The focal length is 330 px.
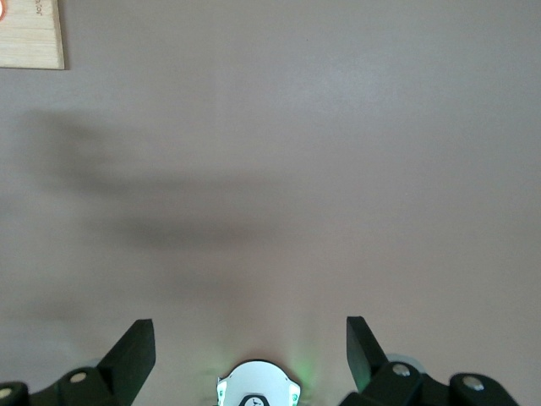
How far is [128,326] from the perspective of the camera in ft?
2.375

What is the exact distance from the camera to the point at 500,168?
60.9 cm

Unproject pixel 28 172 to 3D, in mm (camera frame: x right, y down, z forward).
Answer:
(-486, -64, 644)

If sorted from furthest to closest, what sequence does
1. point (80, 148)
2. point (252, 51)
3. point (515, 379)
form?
point (515, 379) → point (80, 148) → point (252, 51)

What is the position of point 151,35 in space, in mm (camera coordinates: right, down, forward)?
(-214, -300, 575)

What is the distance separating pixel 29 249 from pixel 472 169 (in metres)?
0.910

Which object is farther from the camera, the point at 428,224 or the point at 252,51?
the point at 428,224

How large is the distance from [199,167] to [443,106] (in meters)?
0.463

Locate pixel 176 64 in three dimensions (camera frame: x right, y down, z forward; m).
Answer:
(-0.173, -0.251, 0.585)

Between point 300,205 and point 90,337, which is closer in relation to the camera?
point 300,205

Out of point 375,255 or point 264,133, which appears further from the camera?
point 375,255

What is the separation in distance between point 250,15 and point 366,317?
2.069 feet

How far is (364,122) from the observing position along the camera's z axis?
59.8 cm

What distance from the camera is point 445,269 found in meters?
0.662

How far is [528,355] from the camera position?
703 millimetres

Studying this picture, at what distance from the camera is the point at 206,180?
63.6 centimetres

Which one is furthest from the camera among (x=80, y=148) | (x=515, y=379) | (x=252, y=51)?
(x=515, y=379)

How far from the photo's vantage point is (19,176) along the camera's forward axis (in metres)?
0.647

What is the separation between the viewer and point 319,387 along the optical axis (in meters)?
0.746

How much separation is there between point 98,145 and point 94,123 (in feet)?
0.136

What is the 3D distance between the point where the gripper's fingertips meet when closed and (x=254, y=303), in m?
0.556

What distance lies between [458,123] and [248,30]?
0.413m

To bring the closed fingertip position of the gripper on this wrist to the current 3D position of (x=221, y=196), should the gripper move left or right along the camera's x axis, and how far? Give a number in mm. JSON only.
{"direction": "left", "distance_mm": 90}

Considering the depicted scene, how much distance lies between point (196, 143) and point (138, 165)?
0.409 ft

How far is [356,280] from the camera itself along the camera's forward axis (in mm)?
676

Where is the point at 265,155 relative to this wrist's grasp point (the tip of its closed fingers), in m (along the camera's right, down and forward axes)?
(-0.004, -0.153, 0.456)

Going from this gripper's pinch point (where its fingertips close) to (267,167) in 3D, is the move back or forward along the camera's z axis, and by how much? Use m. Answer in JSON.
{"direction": "forward", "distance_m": 0.461}
